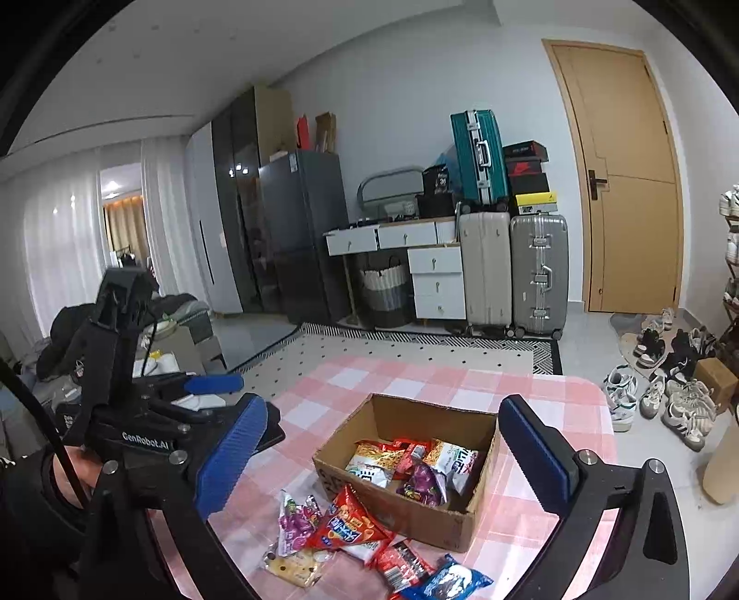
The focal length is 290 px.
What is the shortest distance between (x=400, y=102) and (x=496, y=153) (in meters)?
1.328

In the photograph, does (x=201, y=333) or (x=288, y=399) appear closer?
(x=288, y=399)

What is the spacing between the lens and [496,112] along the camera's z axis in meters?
1.932

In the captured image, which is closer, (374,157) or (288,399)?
(288,399)

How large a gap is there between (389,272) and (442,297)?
47.7cm

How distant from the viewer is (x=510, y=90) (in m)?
1.785

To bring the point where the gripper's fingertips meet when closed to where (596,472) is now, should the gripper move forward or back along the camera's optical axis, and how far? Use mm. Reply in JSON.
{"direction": "back", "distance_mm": 75}

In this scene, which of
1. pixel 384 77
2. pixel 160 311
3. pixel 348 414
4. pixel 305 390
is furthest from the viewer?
pixel 384 77

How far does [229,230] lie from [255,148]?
3.758 feet

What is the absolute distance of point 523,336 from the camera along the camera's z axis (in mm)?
1865

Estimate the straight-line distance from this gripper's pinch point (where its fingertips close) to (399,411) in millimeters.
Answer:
348

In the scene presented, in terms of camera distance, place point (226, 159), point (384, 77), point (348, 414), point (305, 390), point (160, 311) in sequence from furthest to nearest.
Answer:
point (226, 159) > point (384, 77) > point (160, 311) > point (305, 390) > point (348, 414)

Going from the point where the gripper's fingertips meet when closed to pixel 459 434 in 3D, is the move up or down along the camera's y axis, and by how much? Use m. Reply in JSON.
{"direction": "down", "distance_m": 0.147}

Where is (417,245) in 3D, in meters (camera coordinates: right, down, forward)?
(0.273, -0.534, 2.073)

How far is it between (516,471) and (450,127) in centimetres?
273.3

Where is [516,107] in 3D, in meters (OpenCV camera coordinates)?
(1.233, -1.921, 1.834)

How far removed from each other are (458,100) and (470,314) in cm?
203.2

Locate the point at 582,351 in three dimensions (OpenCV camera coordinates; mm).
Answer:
(1356, 231, 1545)

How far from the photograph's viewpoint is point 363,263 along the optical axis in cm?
254.1

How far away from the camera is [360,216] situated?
9.402 ft

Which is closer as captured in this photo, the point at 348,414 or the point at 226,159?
the point at 348,414

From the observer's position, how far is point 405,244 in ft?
6.918

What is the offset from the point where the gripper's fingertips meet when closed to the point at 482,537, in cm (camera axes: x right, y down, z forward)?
(13.8, 26.7, 15.3)

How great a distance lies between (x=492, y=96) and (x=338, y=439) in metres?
2.896

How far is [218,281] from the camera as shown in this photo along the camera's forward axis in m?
3.510

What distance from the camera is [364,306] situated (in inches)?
108.83

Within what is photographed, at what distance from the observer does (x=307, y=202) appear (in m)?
2.400
